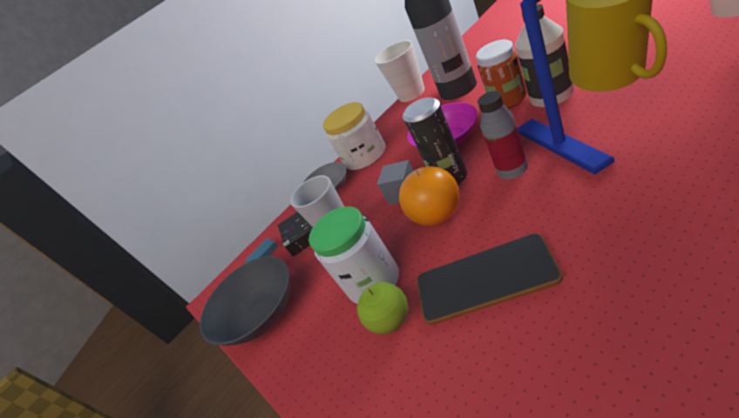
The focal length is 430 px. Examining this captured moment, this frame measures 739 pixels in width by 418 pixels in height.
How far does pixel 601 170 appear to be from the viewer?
0.540m

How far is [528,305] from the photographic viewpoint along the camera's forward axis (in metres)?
0.456

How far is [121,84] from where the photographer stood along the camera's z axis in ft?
2.841

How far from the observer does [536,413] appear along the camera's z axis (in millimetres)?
379

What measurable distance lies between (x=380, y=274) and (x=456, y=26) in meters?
0.491

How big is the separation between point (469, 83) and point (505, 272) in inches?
17.97

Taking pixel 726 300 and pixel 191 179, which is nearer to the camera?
pixel 726 300

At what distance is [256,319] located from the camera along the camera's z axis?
629mm

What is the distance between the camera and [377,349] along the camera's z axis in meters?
0.501

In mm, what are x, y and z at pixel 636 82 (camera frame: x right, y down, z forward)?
(392, -186, 634)

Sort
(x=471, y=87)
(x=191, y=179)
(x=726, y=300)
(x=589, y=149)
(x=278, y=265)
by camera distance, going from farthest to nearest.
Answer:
(x=191, y=179) → (x=471, y=87) → (x=278, y=265) → (x=589, y=149) → (x=726, y=300)

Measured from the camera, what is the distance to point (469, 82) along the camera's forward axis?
82.1cm

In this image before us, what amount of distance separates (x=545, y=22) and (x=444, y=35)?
185 millimetres

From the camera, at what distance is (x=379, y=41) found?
4.123 ft

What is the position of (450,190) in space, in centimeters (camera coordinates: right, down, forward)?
(10.7, -2.5, 56.6)

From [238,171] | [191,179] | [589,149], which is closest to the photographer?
[589,149]

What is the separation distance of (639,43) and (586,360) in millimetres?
346

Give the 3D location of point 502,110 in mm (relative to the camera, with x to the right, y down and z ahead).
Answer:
(169, -126, 550)

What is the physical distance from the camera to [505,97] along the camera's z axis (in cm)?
71.4

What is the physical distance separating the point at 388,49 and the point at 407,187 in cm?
45.8

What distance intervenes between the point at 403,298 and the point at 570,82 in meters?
0.443

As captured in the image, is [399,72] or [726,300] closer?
[726,300]

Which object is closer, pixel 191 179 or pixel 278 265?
pixel 278 265
